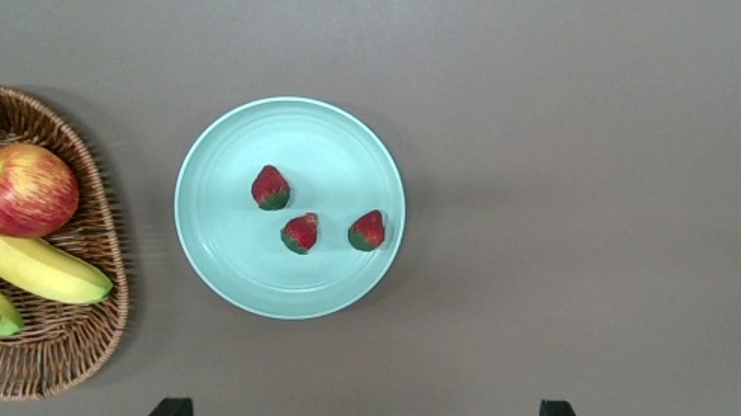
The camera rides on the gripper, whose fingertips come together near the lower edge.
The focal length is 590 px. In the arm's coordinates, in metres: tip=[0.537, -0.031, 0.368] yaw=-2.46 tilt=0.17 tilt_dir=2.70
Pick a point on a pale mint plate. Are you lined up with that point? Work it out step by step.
Pale mint plate: at (342, 174)
Going straight down, the gripper lands at: (362, 165)
Gap right in the picture ≈ -0.018 m
Gap up in the picture ≈ -0.008 m
Picture right, in the arm's axes = (cos(yaw), sin(yaw)) = (cos(-2.46), sin(-2.46)) = (-0.777, -0.630)
Picture up, in the arm's axes = (-sin(yaw), cos(yaw)) = (0.630, -0.777)
Move = gap right × picture right + gap up × picture up = -0.018 × (-0.777, -0.630) + (-0.008) × (0.630, -0.777) = (0.009, 0.018) m
Goal = tip + move = (0.537, -0.031) + (0.009, 0.018) = (0.546, -0.013) m
Distance to move = √(0.009² + 0.018²) = 0.02012 m
Lined up (within 0.02 m)? 0.02012 ≥ 0.02, so no
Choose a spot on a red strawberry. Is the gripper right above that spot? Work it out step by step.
Red strawberry: at (271, 189)
Going straight down, the gripper lands at: (362, 165)
Gap right in the picture ≈ -0.078 m
Gap up in the picture ≈ -0.013 m
Picture right, in the arm's axes = (cos(yaw), sin(yaw)) = (cos(-2.46), sin(-2.46)) = (-0.777, -0.630)
Picture up, in the arm's axes = (-sin(yaw), cos(yaw)) = (0.630, -0.777)
Move = gap right × picture right + gap up × picture up = -0.078 × (-0.777, -0.630) + (-0.013) × (0.630, -0.777) = (0.052, 0.059) m
Goal = tip + move = (0.537, -0.031) + (0.052, 0.059) = (0.589, 0.028) m
Distance to move = √(0.052² + 0.059²) = 0.079 m
Lined up (within 0.02 m)? 0.079 ≥ 0.02, so no
